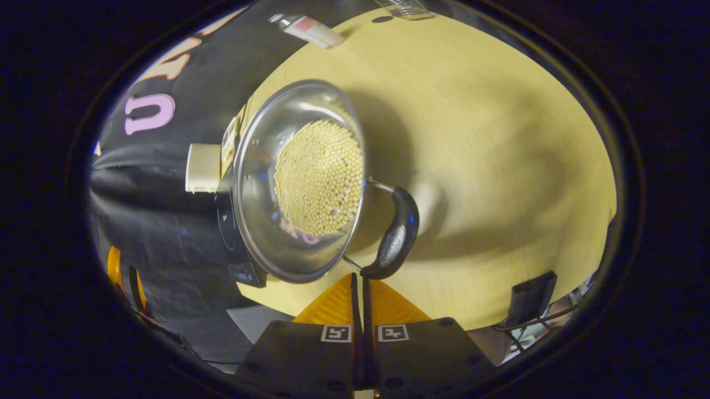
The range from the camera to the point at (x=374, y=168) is 0.18 m.
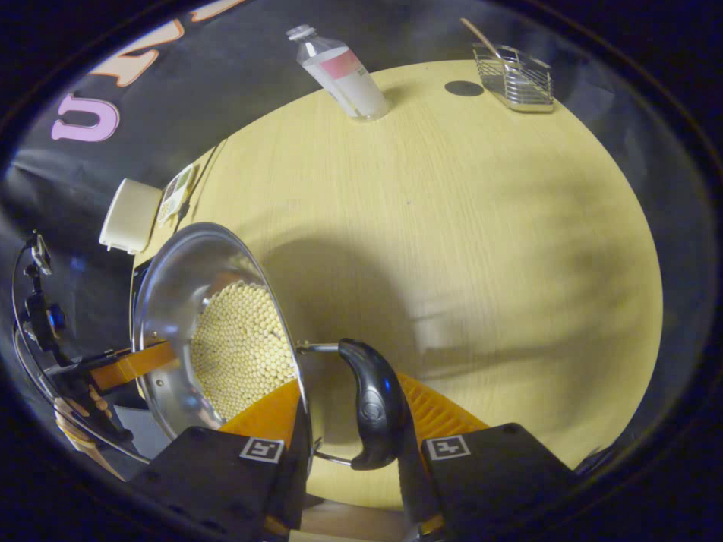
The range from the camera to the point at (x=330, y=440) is 0.18 m.
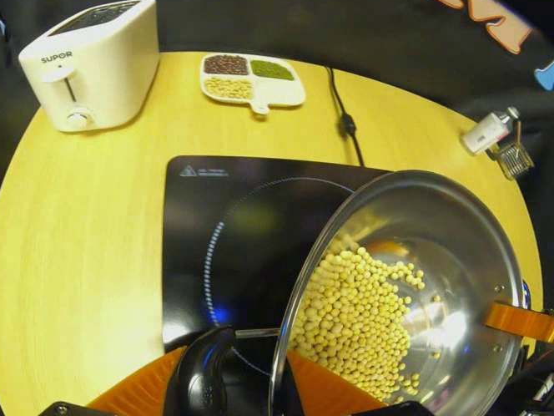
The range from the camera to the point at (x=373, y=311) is 0.21 m.
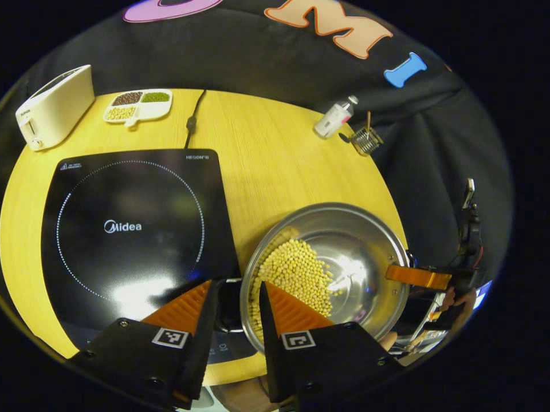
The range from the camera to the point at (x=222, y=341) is 0.16 m.
